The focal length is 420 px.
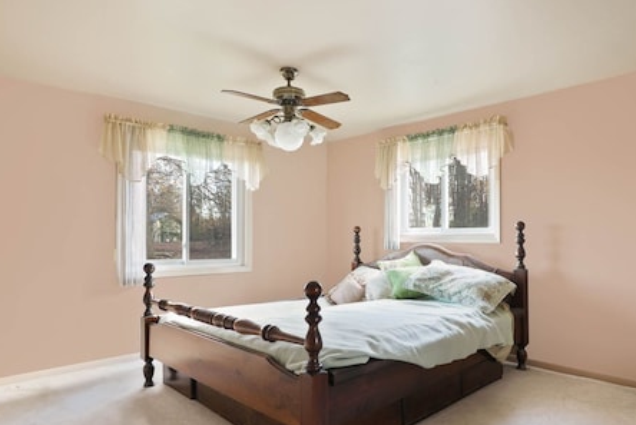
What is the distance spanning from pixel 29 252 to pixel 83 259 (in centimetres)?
38

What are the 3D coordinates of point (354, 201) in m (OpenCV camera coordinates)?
(0.49, -0.14, 5.39)

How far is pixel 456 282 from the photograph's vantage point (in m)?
3.57

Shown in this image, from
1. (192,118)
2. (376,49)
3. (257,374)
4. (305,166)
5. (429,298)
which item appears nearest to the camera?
(257,374)

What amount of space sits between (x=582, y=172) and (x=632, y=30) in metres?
1.25

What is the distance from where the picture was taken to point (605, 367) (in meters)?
3.16

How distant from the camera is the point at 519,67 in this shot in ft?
10.3

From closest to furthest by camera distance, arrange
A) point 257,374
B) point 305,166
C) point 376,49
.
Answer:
point 257,374, point 376,49, point 305,166

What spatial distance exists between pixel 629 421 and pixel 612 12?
98.9 inches

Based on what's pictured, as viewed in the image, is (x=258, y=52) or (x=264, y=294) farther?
(x=264, y=294)

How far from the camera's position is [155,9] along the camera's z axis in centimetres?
259

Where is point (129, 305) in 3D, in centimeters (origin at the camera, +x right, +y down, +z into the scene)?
(-175, 89, 422)

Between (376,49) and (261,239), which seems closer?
(376,49)

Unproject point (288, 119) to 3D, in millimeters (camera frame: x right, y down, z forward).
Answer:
(-190, -656, 3110)

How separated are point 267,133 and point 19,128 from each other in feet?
7.06

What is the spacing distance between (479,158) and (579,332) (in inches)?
72.0

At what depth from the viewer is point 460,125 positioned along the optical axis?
4.20m

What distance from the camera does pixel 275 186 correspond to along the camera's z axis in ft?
17.3

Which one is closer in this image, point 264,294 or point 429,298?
point 429,298

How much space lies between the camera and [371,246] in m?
5.14

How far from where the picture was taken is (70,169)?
4.03 metres

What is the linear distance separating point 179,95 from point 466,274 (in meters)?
3.06

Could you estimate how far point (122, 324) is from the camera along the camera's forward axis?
13.7ft
